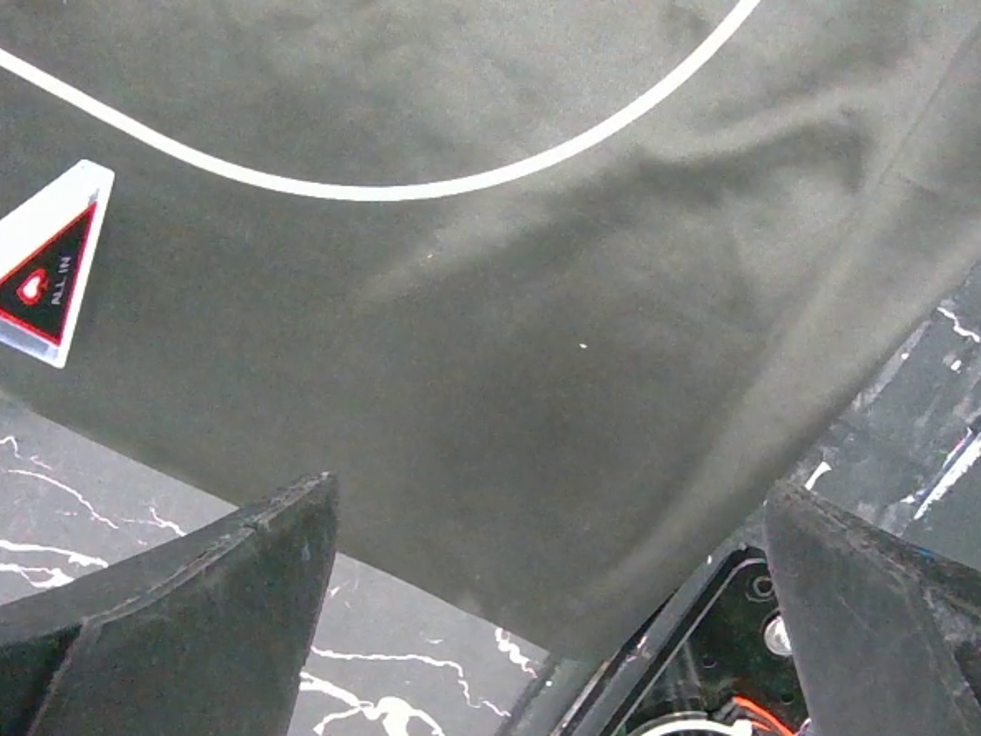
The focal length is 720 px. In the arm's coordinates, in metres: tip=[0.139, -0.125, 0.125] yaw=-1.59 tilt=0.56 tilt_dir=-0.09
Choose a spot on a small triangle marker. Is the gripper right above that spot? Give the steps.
Small triangle marker: pixel (7, 286)
Where the gripper would land: (539, 358)
Gap right in the image ≈ -0.152 m
Gap up in the image ≈ 0.033 m
Image right, in the arm's axes = (cos(yaw), sin(yaw)) = (cos(-1.59), sin(-1.59)) = (-0.019, -1.000)
Image up, in the arm's axes = (-sin(yaw), cos(yaw)) = (1.000, -0.019)
Move = gap right * image right + gap up * image up = -0.152 * (-0.019, -1.000) + 0.033 * (1.000, -0.019) = (0.036, 0.151) m
Goal = tip + move = (0.139, -0.125) + (0.036, 0.151) = (0.175, 0.026) m
Distance to move = sqrt(0.036^2 + 0.151^2) = 0.155 m
Lined up (within 0.02 m)? 0.155 >= 0.02, so no
